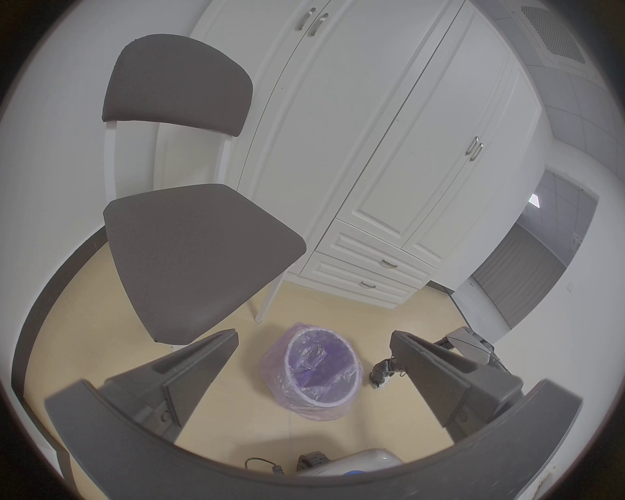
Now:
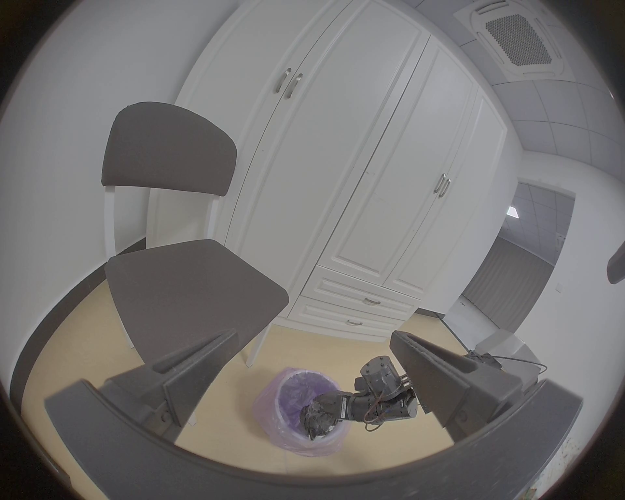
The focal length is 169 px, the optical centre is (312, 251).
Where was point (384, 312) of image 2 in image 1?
[399, 278]
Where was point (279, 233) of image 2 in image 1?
[297, 180]
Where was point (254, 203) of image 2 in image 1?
[270, 145]
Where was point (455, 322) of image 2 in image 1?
[463, 301]
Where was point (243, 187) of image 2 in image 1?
[259, 128]
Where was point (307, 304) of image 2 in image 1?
[321, 261]
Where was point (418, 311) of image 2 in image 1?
[430, 283]
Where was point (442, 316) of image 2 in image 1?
[451, 293]
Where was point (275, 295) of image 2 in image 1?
[292, 241]
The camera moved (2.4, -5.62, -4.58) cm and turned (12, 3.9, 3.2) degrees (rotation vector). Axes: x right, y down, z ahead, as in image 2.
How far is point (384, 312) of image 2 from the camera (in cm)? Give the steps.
Match in image 1: (399, 278)
Lens distortion: too large to triangulate
Depth ≈ 96.0 cm
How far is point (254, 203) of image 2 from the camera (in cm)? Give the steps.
Match in image 1: (270, 145)
Lens distortion: too large to triangulate
Depth ≈ 60.9 cm
